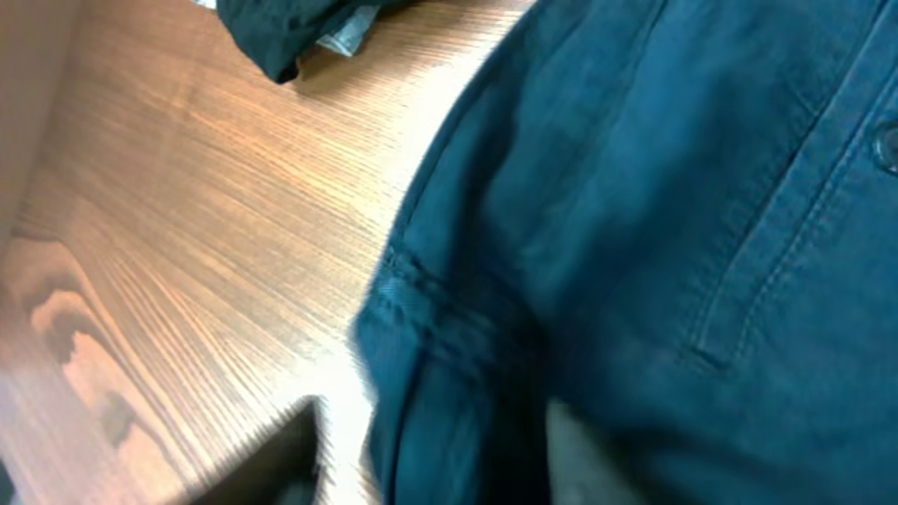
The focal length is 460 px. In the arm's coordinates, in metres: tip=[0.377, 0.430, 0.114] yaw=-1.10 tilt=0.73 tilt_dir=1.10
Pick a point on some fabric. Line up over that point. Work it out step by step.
Fabric: at (637, 268)
Where the gripper would land: (569, 365)
Offset right in the image ≈ 0.030 m
Offset up in the image ≈ 0.041 m
Image right, in the arm's axes = (cos(yaw), sin(yaw)) = (cos(-1.10), sin(-1.10)) = (0.454, -0.891)
Image up, in the arm's axes = (-sin(yaw), cos(yaw)) = (0.891, 0.454)
Move = offset right × image right + offset up × image up = 0.030 × (0.454, -0.891) + 0.041 × (0.891, 0.454) = (0.050, -0.008) m
Goal = tip + move = (0.377, 0.430) + (0.050, -0.008) = (0.427, 0.422) m
Distance to move = √(0.050² + (-0.008)²) = 0.051 m
Already lined up (within 0.02 m)? 0.051 ≥ 0.02, so no
